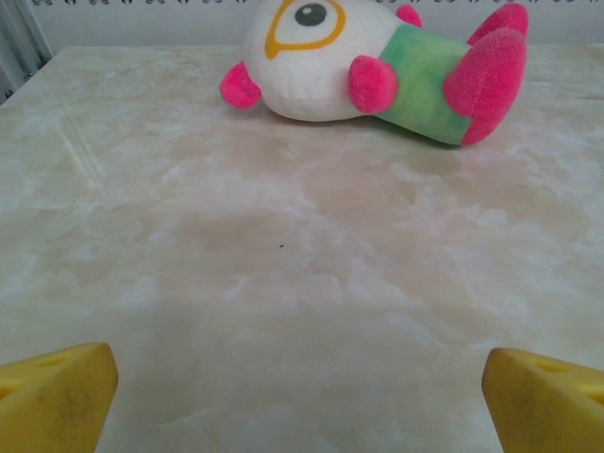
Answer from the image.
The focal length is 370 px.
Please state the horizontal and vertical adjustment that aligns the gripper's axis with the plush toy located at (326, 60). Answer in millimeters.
right: 17 and up: 65
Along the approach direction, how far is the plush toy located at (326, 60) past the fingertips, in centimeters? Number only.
18.3
